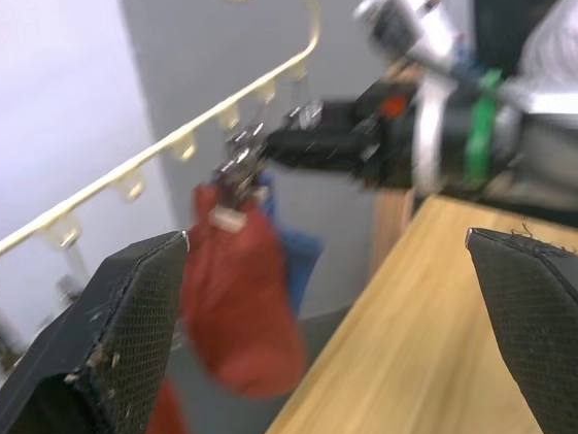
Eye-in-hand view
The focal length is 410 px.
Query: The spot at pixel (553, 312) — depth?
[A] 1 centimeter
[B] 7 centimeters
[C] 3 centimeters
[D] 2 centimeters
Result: B
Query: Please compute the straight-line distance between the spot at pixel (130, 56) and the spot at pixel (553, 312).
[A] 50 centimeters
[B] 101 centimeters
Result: B
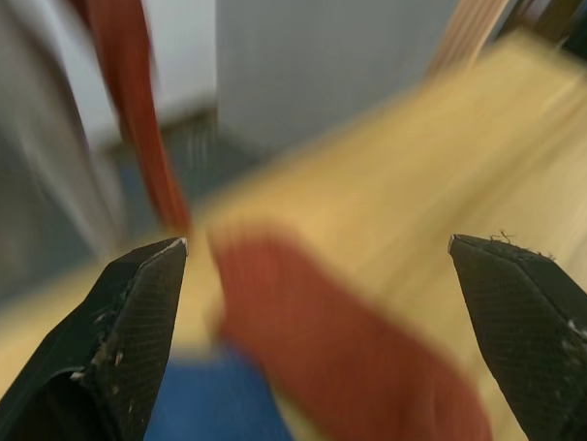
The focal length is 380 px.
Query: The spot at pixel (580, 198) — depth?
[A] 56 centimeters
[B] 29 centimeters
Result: B
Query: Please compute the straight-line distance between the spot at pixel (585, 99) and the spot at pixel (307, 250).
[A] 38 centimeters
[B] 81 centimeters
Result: A
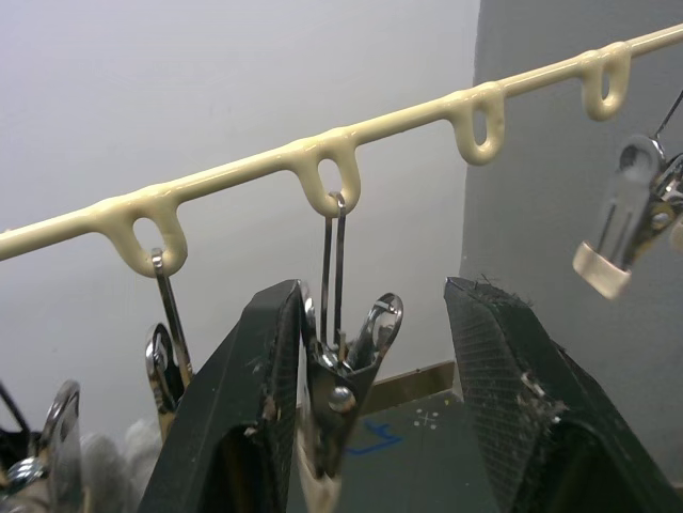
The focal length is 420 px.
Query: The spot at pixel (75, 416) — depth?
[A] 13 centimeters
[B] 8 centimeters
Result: A
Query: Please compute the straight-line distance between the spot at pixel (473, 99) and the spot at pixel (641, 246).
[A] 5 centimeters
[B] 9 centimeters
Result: B
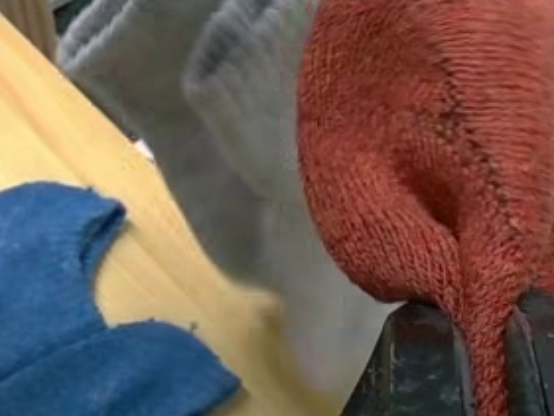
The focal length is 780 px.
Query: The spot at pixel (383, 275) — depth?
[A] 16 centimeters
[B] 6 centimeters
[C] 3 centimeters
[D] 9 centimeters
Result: D
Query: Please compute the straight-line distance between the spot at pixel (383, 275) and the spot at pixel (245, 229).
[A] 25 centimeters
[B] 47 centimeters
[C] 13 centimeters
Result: C
